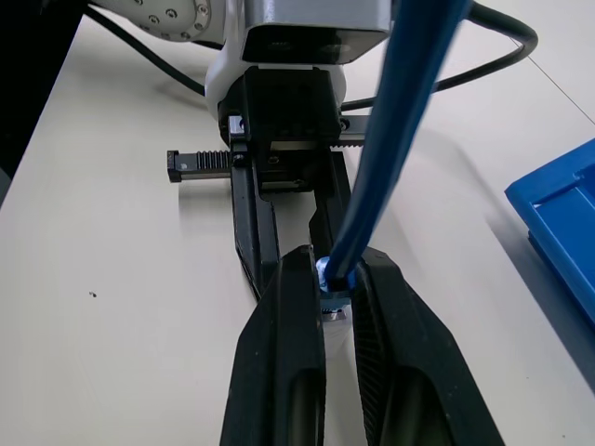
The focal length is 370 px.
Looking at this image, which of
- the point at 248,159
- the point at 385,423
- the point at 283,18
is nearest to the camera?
the point at 385,423

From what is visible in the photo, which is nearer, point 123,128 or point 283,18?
point 283,18

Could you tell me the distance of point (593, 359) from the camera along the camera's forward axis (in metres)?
0.17

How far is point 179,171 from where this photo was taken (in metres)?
0.16

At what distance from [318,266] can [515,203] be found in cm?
14.0

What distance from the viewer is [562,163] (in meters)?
0.17

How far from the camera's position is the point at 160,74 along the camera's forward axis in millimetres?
234

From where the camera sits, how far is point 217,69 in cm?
14.9

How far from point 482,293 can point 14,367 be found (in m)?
0.20

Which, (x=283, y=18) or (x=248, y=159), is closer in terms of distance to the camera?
(x=283, y=18)

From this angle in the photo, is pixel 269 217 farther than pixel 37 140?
No

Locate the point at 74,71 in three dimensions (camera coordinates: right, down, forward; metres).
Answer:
(-0.136, -0.095, 0.226)

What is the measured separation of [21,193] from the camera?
17.3cm

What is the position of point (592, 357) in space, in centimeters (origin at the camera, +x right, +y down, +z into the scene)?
(13.9, 6.3, 16.8)

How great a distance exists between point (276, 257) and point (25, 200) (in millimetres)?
130

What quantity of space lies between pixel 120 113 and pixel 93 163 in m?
0.04

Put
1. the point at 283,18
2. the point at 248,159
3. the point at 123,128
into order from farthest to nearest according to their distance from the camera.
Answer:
the point at 123,128 > the point at 248,159 > the point at 283,18

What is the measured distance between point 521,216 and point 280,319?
0.16 m

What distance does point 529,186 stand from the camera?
0.18m

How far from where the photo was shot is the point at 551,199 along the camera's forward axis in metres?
0.17

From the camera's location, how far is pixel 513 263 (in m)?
0.19

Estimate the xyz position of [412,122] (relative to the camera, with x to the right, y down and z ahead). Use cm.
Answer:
(1.7, -1.5, 5.3)

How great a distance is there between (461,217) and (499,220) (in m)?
0.02
